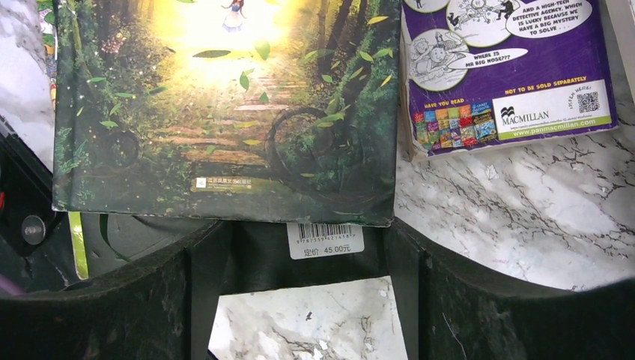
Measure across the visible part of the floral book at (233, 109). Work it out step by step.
True span ≈ 13.8 cm
Endpoints: (56, 106), (396, 113)
Span in the image = √((396 - 56)² + (113 - 106)²) = 340 px
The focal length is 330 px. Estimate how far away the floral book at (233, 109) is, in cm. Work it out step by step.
Depth = focal length · true span / span in the image = 330 · 13.8 / 340 = 13.4 cm
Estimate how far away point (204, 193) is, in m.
0.126
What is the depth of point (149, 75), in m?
0.130
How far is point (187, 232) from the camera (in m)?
0.149
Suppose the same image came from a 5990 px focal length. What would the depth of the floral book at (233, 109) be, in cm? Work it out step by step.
Depth = focal length · true span / span in the image = 5990 · 13.8 / 340 = 243.1 cm
